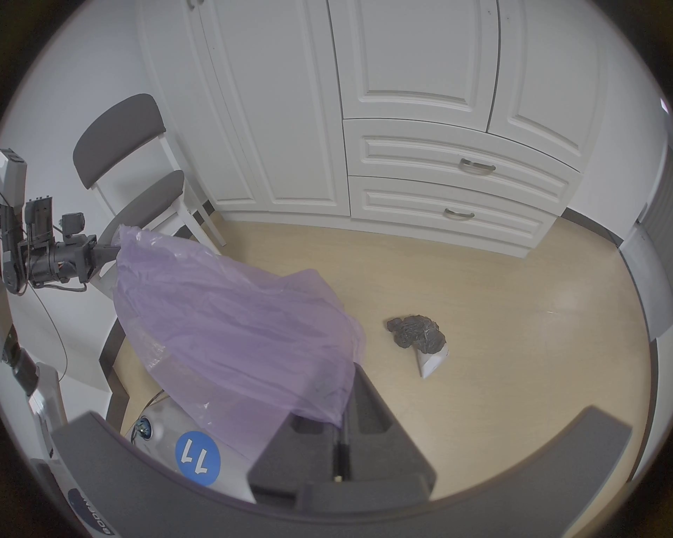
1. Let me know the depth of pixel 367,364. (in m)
0.460 m
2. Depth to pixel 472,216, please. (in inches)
20.6 in
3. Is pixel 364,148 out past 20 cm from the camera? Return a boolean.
True
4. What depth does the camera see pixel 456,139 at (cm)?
36.6 cm
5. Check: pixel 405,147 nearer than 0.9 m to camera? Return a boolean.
True
